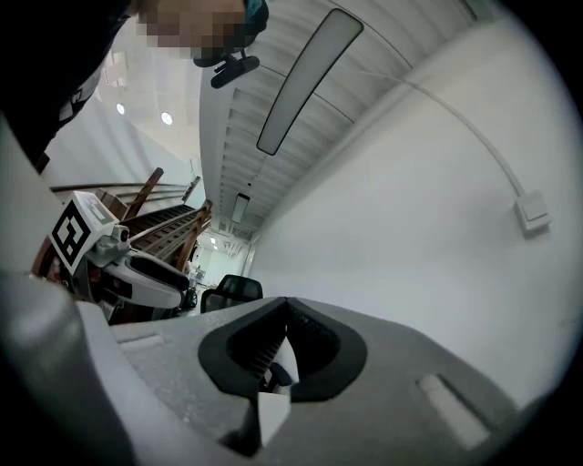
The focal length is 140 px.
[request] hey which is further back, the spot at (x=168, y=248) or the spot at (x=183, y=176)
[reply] It would be the spot at (x=183, y=176).
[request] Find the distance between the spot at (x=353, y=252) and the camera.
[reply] Maybe 60 centimeters.
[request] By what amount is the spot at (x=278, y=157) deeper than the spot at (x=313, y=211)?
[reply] The spot at (x=278, y=157) is 44 centimeters farther back.
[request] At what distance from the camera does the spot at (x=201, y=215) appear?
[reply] The camera is 238 centimeters from the spot at (x=201, y=215).
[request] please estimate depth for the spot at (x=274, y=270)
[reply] The depth is 145 centimeters.
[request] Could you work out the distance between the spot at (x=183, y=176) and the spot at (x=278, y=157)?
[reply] The distance is about 359 centimeters.
